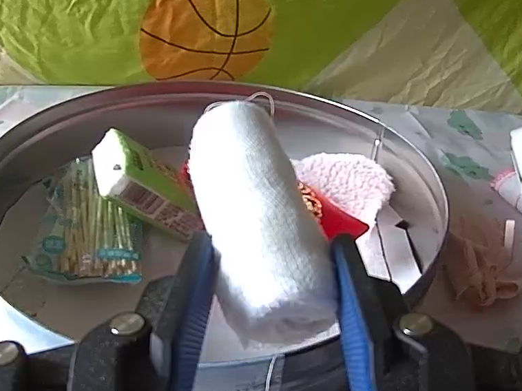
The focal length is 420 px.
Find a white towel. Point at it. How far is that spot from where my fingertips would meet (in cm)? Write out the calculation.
Where the fingertips would meet: pixel (270, 248), depth ≈ 13.1 cm
White towel: pixel (277, 288), depth ≈ 9.6 cm
Ahead = object depth − fingertip depth = 9.6 − 13.1 = -3.5 cm
Right of the fingertips ≈ 0.2 cm
Down from the fingertips ≈ 0.1 cm
Total distance = √(ahead² + right² + down²) = √((-3.5)² + 0.2² + 0.1²) = 3.5 cm
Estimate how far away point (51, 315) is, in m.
0.181
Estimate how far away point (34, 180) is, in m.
0.265
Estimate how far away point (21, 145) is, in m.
0.244
